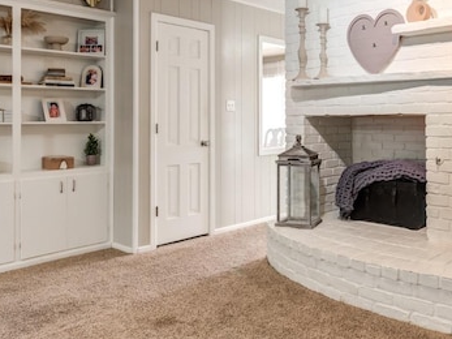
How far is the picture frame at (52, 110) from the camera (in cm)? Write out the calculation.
Edge pixels: (42, 110), (65, 110)
Actual span ≈ 20.0 cm
Apparent span = 65 - 42 = 23 px
Focal length ≈ 480 px
Depth = focal length · actual span / apparent span = 480 · 20.0 / 23 = 417.4 cm
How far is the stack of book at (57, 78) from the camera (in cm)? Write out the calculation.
Edge pixels: (39, 82), (75, 84)
Actual span ≈ 30.3 cm
Apparent span = √((75 - 39)² + (84 - 82)²) = 36 px
Depth = focal length · actual span / apparent span = 480 · 30.3 / 36 = 404.0 cm
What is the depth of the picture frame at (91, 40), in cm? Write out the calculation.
Edge pixels: (76, 40), (105, 40)
Actual span ≈ 25.6 cm
Apparent span = 105 - 76 = 29 px
Depth = focal length · actual span / apparent span = 480 · 25.6 / 29 = 423.7 cm
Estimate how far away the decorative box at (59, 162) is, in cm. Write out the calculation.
Edge pixels: (41, 162), (74, 162)
Actual span ≈ 27.5 cm
Apparent span = 74 - 41 = 33 px
Depth = focal length · actual span / apparent span = 480 · 27.5 / 33 = 400.0 cm
